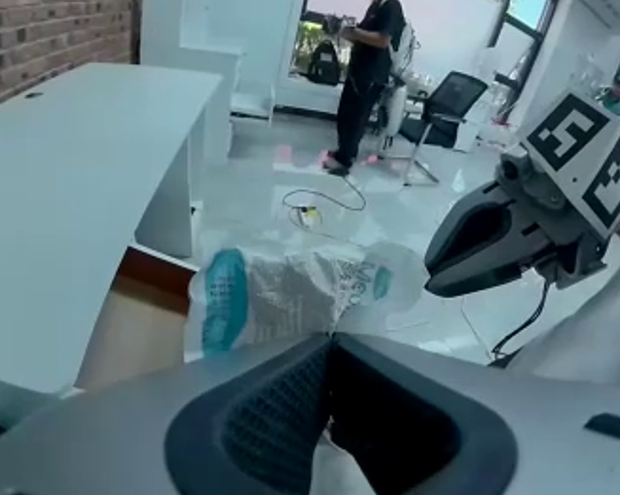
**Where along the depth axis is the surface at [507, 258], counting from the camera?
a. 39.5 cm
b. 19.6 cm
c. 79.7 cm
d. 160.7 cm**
b

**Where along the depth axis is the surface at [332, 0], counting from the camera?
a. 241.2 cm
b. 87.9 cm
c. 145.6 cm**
a

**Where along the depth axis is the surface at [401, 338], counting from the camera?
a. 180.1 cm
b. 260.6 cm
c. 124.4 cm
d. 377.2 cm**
c

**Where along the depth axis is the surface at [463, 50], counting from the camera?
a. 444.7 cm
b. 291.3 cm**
b

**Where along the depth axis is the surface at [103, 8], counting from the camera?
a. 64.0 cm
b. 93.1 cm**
b

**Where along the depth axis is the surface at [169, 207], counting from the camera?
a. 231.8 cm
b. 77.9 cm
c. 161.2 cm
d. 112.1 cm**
d

